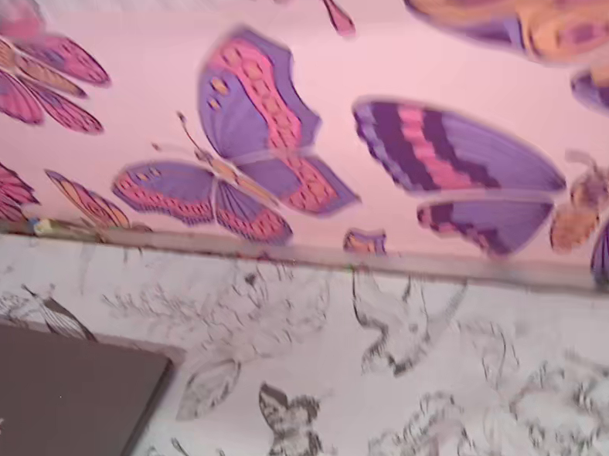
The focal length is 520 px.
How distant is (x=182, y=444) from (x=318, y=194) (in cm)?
23.5

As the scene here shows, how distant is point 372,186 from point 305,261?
0.12m

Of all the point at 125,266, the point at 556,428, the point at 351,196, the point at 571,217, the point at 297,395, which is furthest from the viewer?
the point at 125,266

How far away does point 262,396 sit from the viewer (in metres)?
0.46

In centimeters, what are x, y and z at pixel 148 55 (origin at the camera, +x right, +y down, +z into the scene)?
(-11.4, -12.3, 47.0)

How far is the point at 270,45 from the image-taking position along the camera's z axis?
0.41 metres

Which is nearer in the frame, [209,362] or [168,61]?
[168,61]

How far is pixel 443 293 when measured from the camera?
44.5 centimetres

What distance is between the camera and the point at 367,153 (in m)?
0.44

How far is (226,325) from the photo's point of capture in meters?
0.52

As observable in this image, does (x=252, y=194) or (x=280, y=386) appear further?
(x=252, y=194)

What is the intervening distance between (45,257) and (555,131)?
1.983 feet

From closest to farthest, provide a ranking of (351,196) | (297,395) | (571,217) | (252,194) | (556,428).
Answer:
1. (556,428)
2. (571,217)
3. (297,395)
4. (351,196)
5. (252,194)

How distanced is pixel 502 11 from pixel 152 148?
36.3 centimetres

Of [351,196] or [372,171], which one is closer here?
[372,171]

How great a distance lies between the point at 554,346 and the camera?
1.215 ft

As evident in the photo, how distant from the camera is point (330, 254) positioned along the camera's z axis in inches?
21.44

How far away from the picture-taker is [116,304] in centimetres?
60.6

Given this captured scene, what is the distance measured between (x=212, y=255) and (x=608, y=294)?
1.355ft

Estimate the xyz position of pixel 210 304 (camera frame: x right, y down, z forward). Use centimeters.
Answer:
(-8.7, 7.4, 55.1)

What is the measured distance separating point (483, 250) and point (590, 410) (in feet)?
0.55

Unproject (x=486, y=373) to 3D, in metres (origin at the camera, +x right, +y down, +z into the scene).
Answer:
(0.142, 0.107, 0.381)

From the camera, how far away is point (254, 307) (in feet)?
1.72
